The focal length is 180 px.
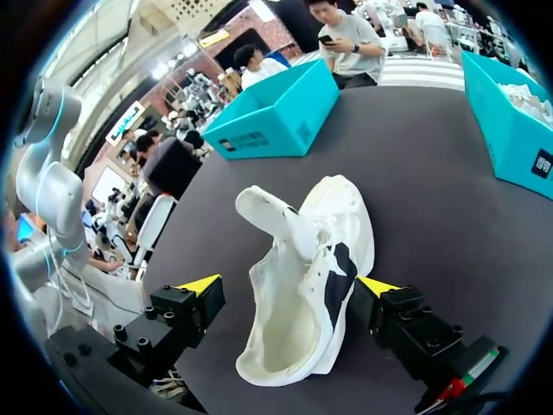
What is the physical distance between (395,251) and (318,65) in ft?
1.604

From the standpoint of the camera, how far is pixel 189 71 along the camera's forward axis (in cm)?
267.2

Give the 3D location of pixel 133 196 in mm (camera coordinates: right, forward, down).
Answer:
(-2292, 1959, -237)

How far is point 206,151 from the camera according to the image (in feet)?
8.306

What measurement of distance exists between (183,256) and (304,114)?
0.513m

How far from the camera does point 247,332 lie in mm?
257

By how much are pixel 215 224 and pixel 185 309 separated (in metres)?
0.422

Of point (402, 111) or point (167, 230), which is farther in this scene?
point (167, 230)

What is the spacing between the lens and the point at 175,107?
4485 mm

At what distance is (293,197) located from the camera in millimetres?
357

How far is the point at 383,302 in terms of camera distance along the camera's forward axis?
0.068m

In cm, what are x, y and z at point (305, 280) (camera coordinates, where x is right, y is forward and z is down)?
(1.4, 14.5, 5.7)

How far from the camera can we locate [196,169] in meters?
1.586

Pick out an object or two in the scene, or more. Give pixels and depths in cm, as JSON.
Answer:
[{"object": "shoe", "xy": [315, 285], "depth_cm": 14.6}]

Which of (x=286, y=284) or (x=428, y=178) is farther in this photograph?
(x=428, y=178)

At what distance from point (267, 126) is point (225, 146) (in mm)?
226

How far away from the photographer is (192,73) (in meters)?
2.722

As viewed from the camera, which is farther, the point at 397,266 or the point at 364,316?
the point at 397,266
